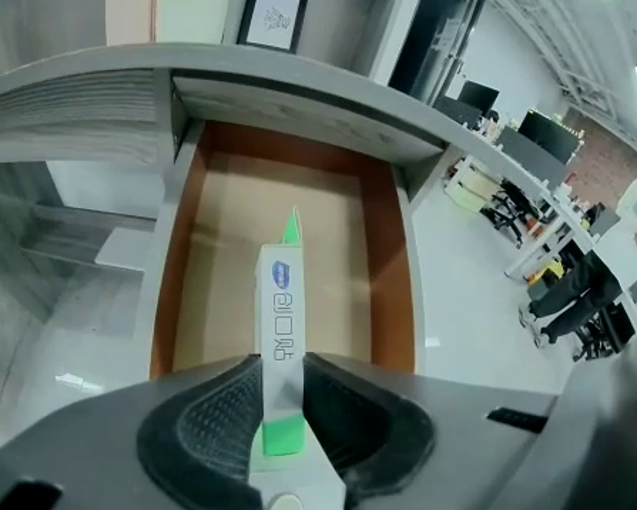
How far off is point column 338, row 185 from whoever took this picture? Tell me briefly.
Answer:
Looks like 0.249 meters.
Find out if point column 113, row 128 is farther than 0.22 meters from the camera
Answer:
No
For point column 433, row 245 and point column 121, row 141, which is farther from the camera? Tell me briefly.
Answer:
Point column 433, row 245 is deeper.
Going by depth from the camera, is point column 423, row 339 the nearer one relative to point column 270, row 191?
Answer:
Yes
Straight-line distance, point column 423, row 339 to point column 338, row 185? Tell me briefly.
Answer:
My estimate is 0.181 meters.
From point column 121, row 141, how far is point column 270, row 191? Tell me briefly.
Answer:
Somewhere around 0.145 meters.
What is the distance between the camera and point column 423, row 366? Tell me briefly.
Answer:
Maybe 0.156 meters.
